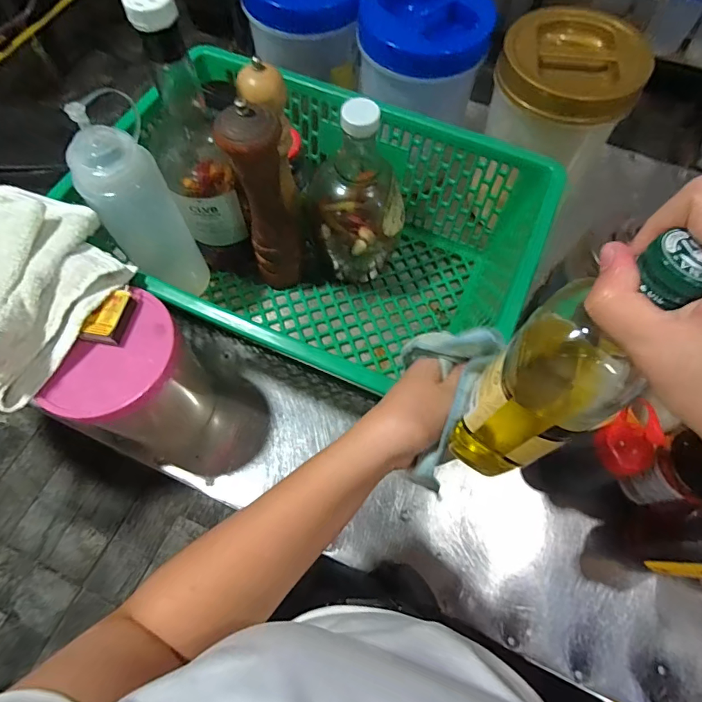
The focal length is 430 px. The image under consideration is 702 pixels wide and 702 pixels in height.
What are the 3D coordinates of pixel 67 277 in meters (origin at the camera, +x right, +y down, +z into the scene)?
(-0.263, -0.068, 0.406)

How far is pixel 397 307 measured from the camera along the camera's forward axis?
0.63 m

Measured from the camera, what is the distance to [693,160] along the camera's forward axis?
187.8 cm

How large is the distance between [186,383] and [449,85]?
0.52 metres

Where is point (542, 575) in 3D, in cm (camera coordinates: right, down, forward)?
(21.7, 25.4, 48.1)

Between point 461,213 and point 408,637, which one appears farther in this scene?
point 461,213

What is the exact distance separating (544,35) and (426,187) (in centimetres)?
21.2

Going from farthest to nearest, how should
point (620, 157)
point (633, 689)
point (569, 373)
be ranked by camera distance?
point (620, 157), point (633, 689), point (569, 373)

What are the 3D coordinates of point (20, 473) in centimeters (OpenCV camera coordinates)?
(-102.1, 38.0, 134.9)

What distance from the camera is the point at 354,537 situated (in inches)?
19.66

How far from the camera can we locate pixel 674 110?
6.433ft

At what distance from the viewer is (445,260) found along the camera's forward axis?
66.3cm

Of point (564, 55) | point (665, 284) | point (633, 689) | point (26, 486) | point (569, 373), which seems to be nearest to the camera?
point (665, 284)

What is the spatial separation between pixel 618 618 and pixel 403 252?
1.758ft

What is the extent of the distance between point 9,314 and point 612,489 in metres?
0.64

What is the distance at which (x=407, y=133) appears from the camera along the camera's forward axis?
0.57 metres

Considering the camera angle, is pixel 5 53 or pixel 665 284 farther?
pixel 5 53

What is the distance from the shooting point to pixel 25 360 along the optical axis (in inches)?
15.29

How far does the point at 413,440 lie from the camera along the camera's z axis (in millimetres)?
298

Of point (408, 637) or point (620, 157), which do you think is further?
point (620, 157)

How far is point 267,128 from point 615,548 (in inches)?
23.59

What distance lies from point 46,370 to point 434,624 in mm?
387

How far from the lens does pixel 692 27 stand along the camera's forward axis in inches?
70.65
